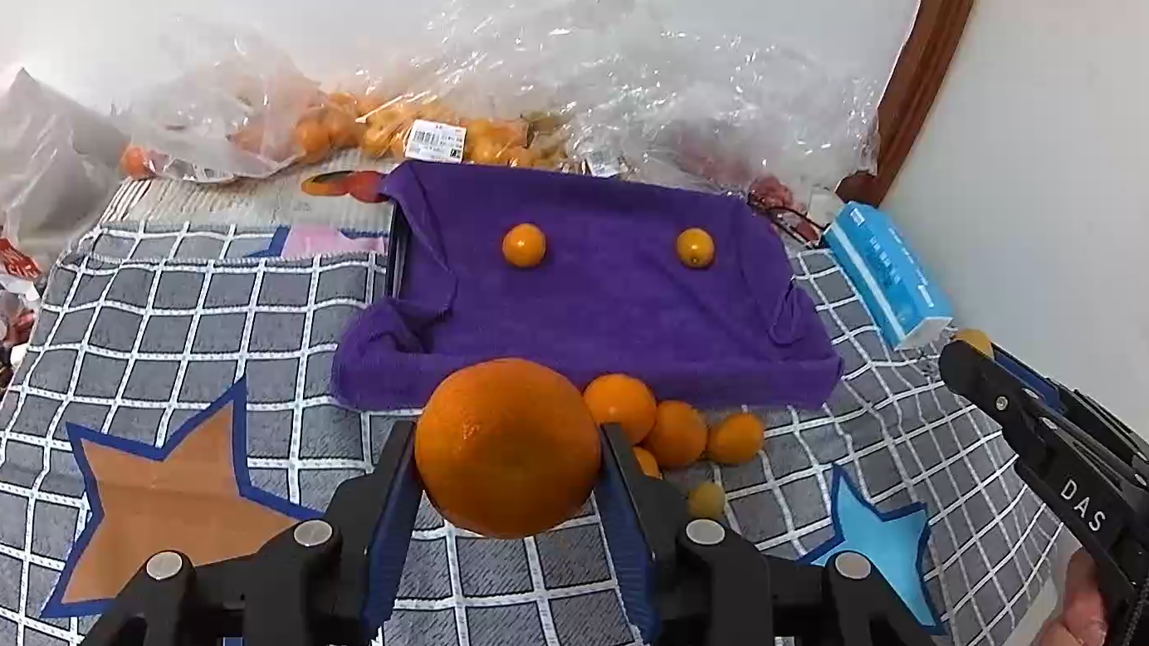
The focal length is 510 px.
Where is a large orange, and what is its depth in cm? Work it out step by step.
Position in the image: (504, 435)
Edge pixels: (421, 477), (593, 419)
Size in pixels = √((593 − 421)² + (477 − 419)²) = 182 px
Actual size ≈ 3.7 cm
Depth = focal length × actual size / size in pixels = 510 × 3.7 / 182 = 10.4 cm
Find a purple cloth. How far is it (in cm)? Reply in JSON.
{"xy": [730, 334], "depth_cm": 37.5}
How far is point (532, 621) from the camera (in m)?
0.21
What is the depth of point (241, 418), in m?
0.26
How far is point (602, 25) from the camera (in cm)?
44.2
